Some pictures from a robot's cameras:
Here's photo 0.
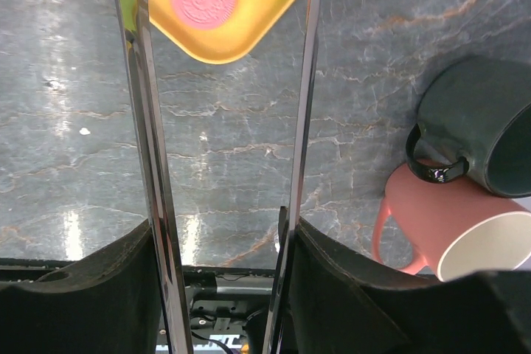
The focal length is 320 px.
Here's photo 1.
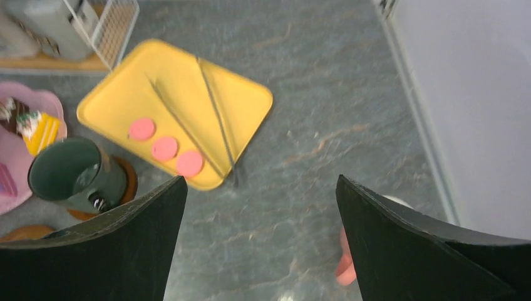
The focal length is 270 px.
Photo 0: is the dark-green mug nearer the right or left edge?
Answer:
right
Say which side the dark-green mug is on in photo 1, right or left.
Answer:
left
